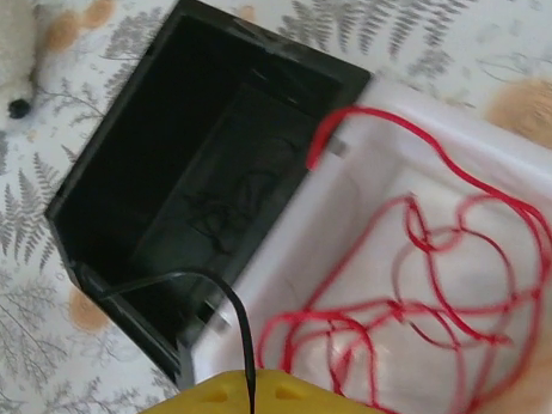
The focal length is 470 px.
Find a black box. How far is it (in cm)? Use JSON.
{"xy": [189, 169], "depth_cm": 31.1}
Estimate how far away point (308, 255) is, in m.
0.21
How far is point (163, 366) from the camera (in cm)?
24.8
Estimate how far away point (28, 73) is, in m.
0.38
